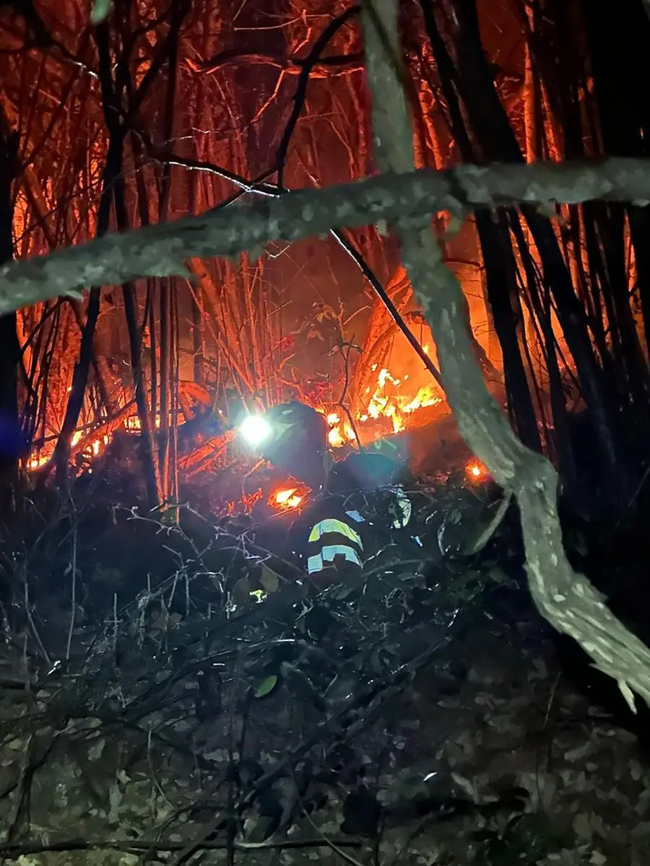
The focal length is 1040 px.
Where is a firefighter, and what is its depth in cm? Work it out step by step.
Position in the image: (331, 488)
Endpoints: (270, 410), (365, 553)
Size in the image = sqrt((365 - 270)**2 + (553 - 410)**2) = 172 px
Real size ~ 59.0 cm
Depth = focal length * real size / size in the image = 1040 * 59.0 / 172 = 356.7 cm
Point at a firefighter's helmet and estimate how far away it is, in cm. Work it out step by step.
Position in the image: (291, 440)
Endpoints: (259, 415), (324, 468)
Size in the image = sqrt((324 - 259)**2 + (468 - 415)**2) = 84 px
Real size ~ 30.3 cm
Depth = focal length * real size / size in the image = 1040 * 30.3 / 84 = 375.1 cm
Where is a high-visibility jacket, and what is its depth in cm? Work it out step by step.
Position in the image: (347, 527)
Endpoints: (295, 551), (408, 499)
Size in the image = sqrt((408 - 295)**2 + (551 - 499)**2) = 124 px
Real size ~ 38.2 cm
Depth = focal length * real size / size in the image = 1040 * 38.2 / 124 = 320.4 cm
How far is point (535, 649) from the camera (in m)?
2.79
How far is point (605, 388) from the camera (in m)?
2.84
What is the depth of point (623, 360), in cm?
282.1
